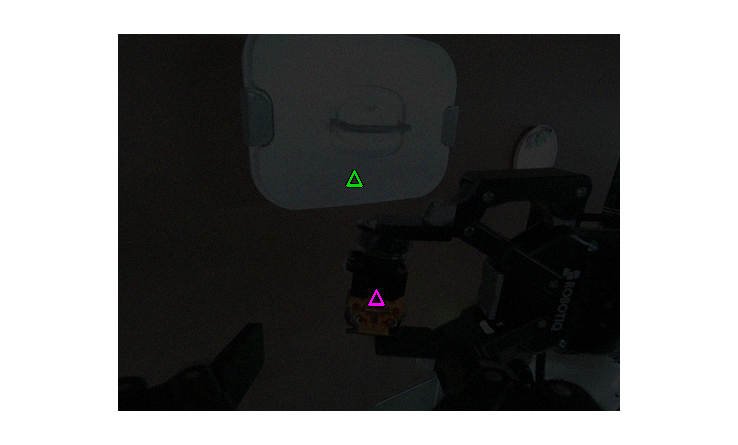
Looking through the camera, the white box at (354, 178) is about 17 inches away.
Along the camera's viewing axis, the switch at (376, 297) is 7 inches out.
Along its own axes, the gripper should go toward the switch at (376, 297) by 1 inch to the right and 1 inch up.
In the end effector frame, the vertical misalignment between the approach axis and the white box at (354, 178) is 4 inches up.
